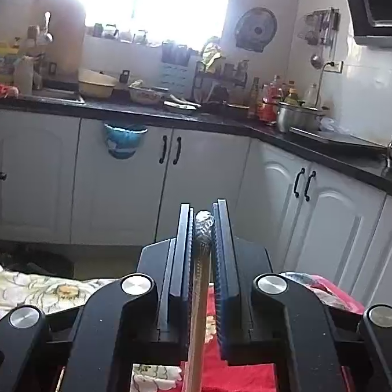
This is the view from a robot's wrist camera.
### please estimate depth for the surface at 70,226
A: 0.8 m B: 1.6 m
B: 1.6 m

### Of the two, the surface at 150,54 and the surface at 59,36, which is closest to the camera?
A: the surface at 59,36 B: the surface at 150,54
A: the surface at 59,36

### How far does the surface at 221,158 lie from the point of view of this shot?
A: 1.7 m B: 0.9 m
A: 1.7 m

### Report the depth value at the surface at 159,7.
A: 1.9 m B: 3.6 m C: 6.9 m
A: 1.9 m

### What's the camera-distance offset of the surface at 312,71 beyond the surface at 16,327?
A: 2.9 m B: 2.0 m
B: 2.0 m

### The surface at 150,54 and the surface at 16,327: distance?
A: 1.0 m B: 4.2 m C: 8.6 m D: 2.1 m
D: 2.1 m

